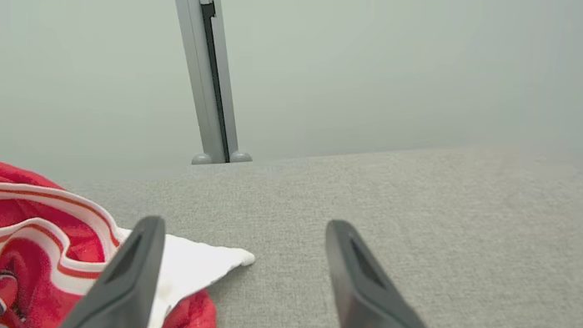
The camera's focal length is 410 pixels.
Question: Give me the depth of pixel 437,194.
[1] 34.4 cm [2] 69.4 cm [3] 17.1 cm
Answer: 1

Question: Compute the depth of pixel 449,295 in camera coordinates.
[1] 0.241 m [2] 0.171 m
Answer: 1

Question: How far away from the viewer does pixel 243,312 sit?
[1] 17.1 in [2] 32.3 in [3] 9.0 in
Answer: 3

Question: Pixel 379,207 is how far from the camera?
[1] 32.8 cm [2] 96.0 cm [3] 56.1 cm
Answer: 1

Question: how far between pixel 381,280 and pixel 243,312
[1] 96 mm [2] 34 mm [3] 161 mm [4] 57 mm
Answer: 3

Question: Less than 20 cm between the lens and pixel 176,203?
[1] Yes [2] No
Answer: 2

